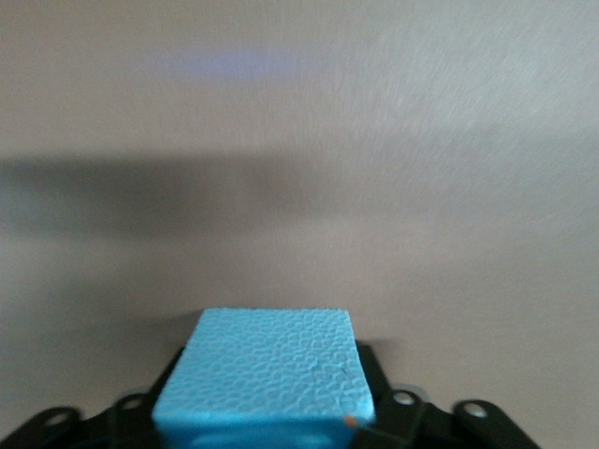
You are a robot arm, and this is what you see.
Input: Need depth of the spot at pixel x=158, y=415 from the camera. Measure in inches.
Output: 3.7
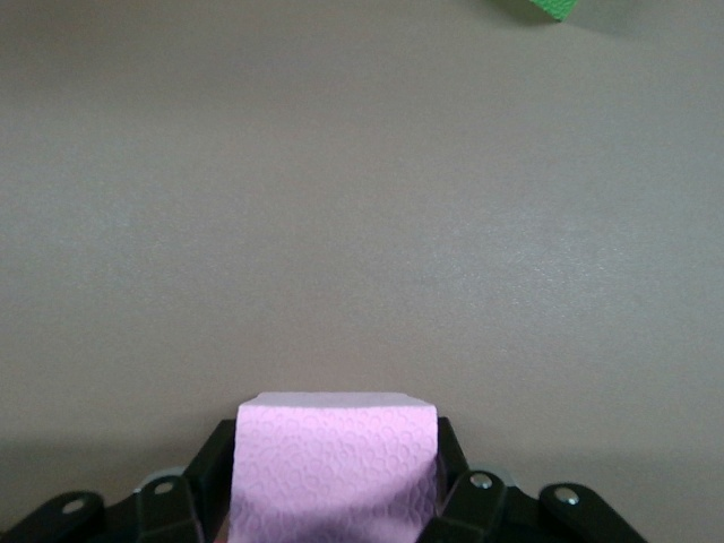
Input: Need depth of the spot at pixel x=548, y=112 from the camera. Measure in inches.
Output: 8.7
